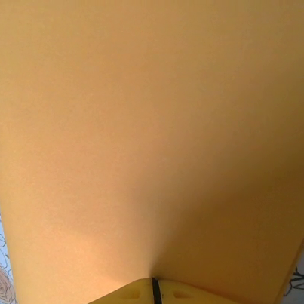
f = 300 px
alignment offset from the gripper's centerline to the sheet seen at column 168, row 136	0.2 cm right and 5.3 cm up
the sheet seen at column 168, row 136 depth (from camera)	6.6 cm
